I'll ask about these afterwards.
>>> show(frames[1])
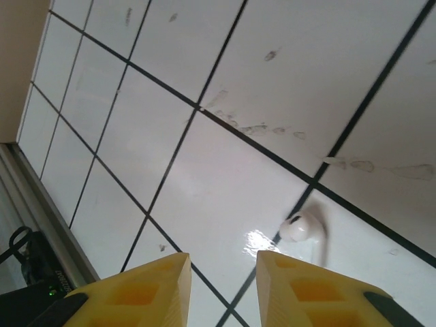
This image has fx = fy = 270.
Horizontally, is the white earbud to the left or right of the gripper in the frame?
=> right
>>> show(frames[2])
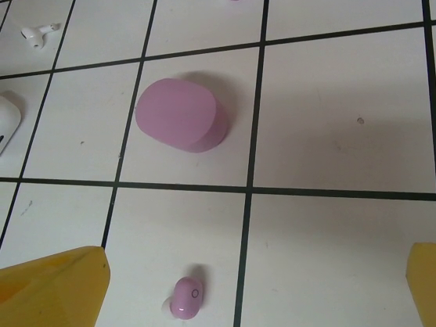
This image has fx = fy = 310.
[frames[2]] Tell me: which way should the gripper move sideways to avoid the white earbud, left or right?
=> right
